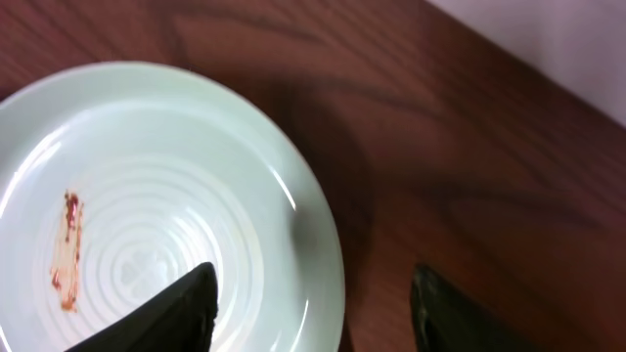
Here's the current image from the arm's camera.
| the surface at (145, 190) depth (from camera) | 15.6 cm. |
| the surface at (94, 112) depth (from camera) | 14.4 cm. |
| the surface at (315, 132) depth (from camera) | 18.7 cm. |
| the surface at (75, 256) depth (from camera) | 15.6 cm. |
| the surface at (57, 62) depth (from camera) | 18.1 cm. |
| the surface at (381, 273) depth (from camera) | 17.7 cm. |
